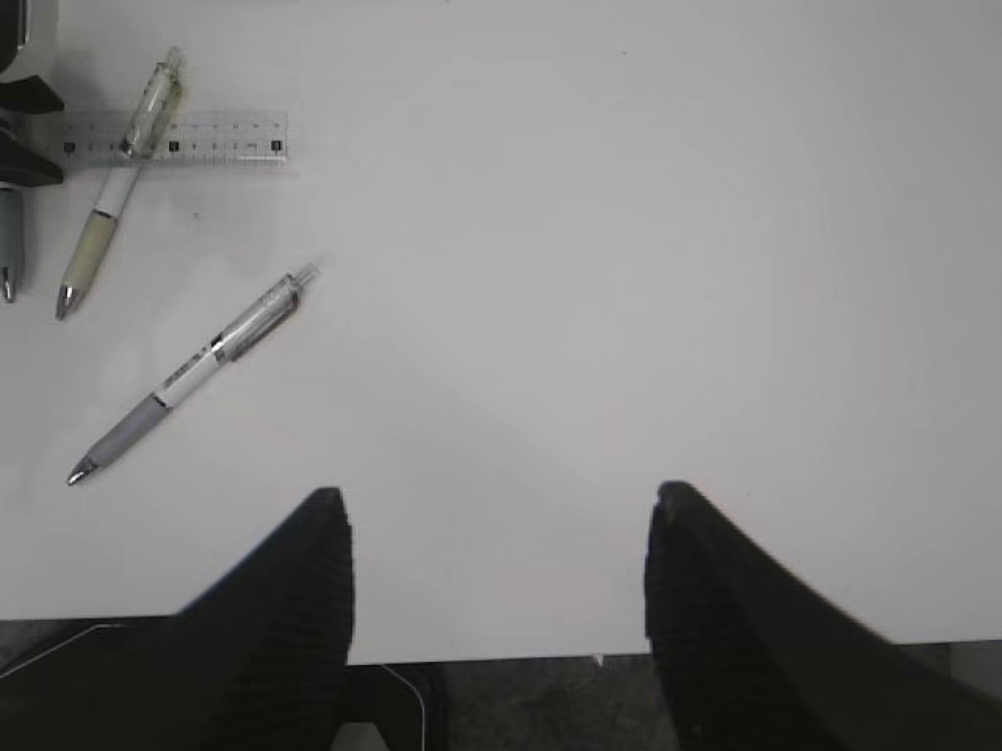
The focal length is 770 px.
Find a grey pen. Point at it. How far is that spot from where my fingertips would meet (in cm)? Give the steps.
Where the fingertips would meet: at (496, 507), depth ≈ 12.1 cm
Grey pen: at (187, 377), depth ≈ 36.6 cm
Ahead = object depth - fingertip depth = 36.6 - 12.1 = 24.5 cm
Right of the fingertips ≈ -14.9 cm
Down from the fingertips ≈ -1.0 cm
Total distance = √(ahead² + right² + down²) = √(24.5² + (-14.9)² + (-1.0)²) = 28.7 cm
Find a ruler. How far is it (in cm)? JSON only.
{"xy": [204, 135], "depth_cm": 39.6}
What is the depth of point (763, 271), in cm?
40.3
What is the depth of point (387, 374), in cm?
38.2
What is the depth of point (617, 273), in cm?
39.8
